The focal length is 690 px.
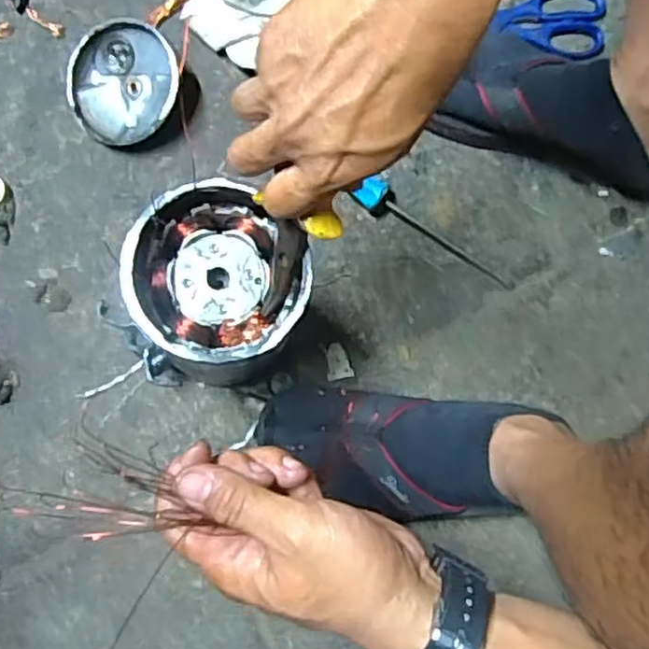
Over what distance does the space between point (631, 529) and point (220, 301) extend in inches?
10.22

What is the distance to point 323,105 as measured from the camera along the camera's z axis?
0.315 meters

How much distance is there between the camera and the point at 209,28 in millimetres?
629

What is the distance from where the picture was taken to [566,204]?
2.192 feet

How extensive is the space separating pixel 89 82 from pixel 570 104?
0.429 m

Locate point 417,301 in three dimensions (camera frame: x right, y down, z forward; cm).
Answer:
(8.3, -2.2, 64.0)

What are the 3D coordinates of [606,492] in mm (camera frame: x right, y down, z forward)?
(130, 78, 337)

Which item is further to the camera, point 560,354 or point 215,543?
point 560,354

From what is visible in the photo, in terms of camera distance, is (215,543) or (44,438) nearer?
(215,543)

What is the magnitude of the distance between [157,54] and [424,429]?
402 millimetres

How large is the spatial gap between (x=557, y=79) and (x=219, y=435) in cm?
41.9

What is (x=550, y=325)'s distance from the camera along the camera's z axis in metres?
0.647

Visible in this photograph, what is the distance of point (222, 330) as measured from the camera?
0.436 metres

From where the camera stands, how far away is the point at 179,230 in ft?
1.451

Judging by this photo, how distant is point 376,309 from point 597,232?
0.221 m

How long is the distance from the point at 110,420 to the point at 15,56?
359mm

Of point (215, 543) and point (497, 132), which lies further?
point (497, 132)

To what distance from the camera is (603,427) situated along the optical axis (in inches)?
25.04

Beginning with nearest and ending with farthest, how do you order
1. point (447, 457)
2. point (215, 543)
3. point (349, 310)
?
point (215, 543), point (447, 457), point (349, 310)

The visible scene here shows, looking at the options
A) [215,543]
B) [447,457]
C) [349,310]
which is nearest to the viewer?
[215,543]

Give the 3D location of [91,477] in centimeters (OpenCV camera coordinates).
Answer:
(-20.4, 13.3, 59.0)

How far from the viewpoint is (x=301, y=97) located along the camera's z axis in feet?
1.047

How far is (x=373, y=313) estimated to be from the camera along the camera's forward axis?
0.632 meters
